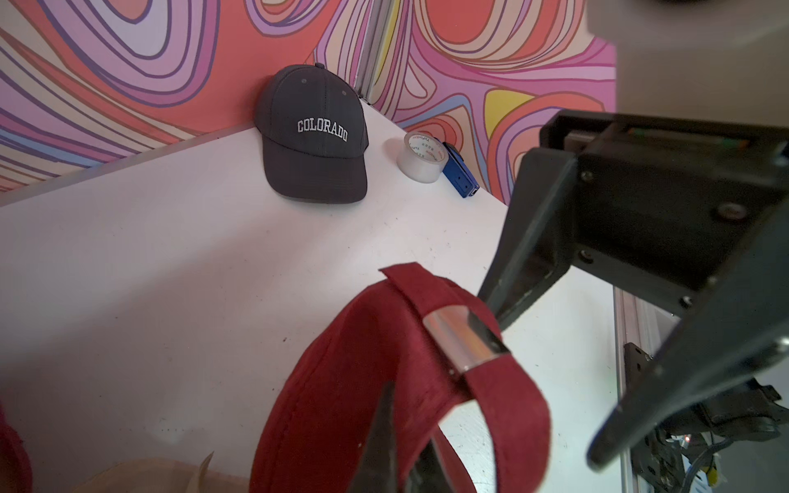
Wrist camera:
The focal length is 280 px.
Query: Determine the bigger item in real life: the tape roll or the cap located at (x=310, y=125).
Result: The cap
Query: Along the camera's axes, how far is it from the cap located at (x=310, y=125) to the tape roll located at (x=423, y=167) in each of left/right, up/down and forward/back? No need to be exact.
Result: Right by 18 cm, down by 3 cm, forward by 11 cm
